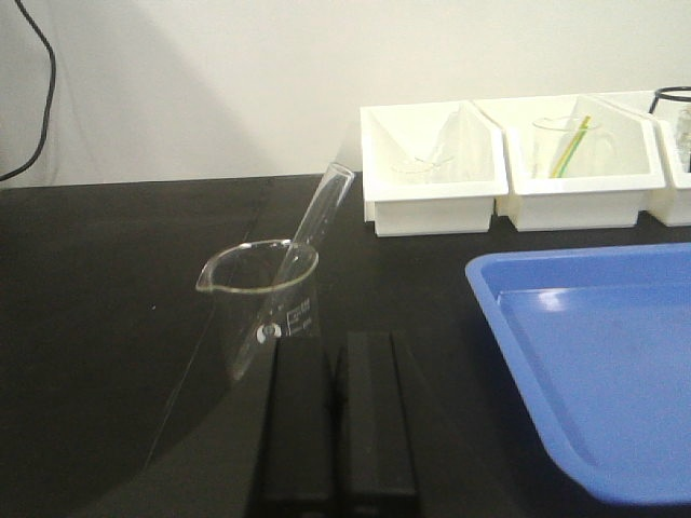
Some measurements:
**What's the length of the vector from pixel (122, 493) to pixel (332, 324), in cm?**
39.3

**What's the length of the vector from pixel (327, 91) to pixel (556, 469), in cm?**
63.5

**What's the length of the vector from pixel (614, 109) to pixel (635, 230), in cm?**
15.6

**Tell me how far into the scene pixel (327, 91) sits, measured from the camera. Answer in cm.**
80.9

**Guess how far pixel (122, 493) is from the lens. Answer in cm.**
6.4

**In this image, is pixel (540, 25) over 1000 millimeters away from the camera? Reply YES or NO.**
NO.

